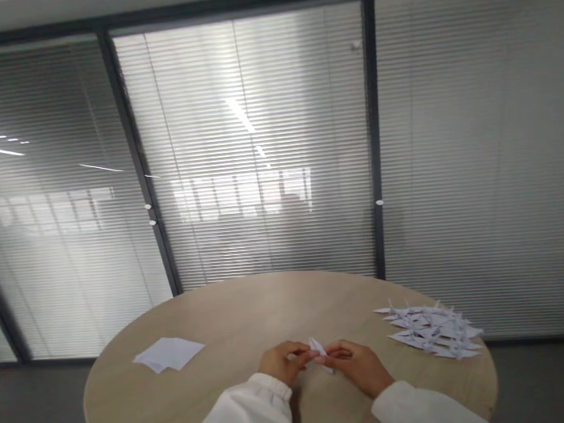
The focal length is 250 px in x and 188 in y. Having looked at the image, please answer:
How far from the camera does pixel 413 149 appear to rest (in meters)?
1.265

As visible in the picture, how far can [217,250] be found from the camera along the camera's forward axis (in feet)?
5.489

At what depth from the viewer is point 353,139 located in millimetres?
1248

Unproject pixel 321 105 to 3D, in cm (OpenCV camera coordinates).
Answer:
(17.1, -60.6, 123.6)

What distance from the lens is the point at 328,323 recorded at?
1.879ft

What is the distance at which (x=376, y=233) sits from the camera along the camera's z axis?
4.187ft

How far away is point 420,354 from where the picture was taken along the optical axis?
43.2 cm

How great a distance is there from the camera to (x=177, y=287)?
4.362 feet

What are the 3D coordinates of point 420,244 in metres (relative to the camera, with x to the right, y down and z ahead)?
(0.691, 0.227, 1.274)

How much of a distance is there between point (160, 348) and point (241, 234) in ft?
4.157

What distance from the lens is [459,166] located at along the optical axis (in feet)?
4.147

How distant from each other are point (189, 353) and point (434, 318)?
56.1 cm

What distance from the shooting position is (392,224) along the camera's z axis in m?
1.261

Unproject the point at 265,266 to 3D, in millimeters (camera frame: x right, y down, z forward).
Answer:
(-122, 525, 1751)
